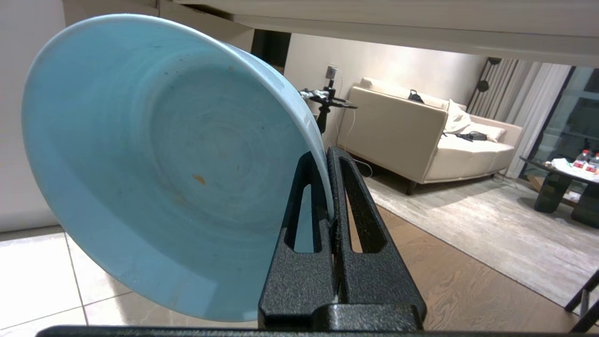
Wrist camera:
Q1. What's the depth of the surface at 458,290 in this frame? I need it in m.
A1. Approximately 1.230 m

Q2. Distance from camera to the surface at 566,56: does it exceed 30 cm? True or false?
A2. True

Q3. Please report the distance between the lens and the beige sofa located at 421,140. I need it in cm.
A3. Approximately 202.8 cm

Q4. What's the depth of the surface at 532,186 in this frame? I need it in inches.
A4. Approximately 126.8 in

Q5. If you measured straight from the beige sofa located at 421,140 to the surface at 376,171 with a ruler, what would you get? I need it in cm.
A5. Approximately 53.4 cm

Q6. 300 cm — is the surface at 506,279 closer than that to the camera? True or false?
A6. True

